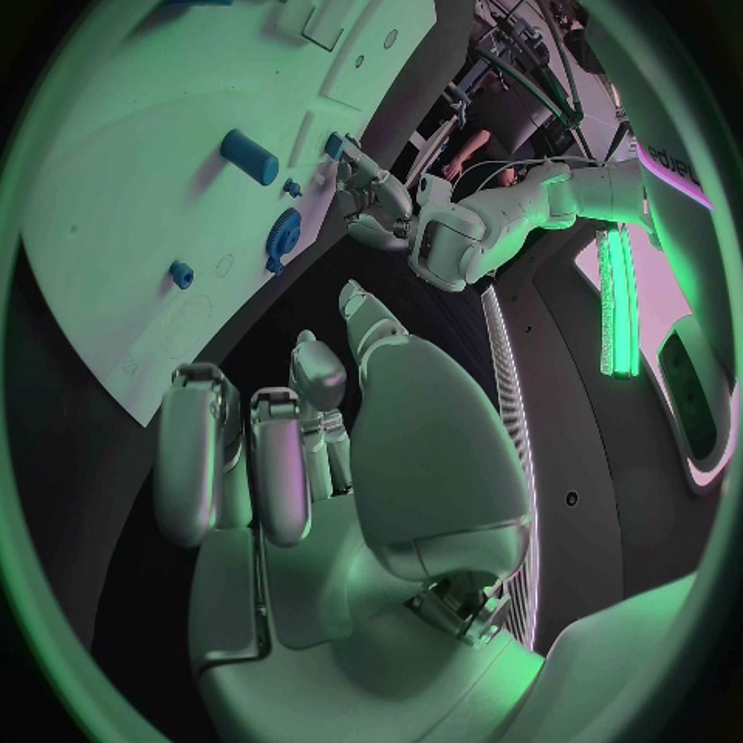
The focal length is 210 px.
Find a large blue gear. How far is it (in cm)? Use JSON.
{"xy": [285, 232], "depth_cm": 23.2}
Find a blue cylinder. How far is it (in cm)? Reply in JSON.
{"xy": [248, 155], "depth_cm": 8.4}
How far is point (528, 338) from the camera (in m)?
1.676
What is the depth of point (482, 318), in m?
2.301
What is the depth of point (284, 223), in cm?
22.0
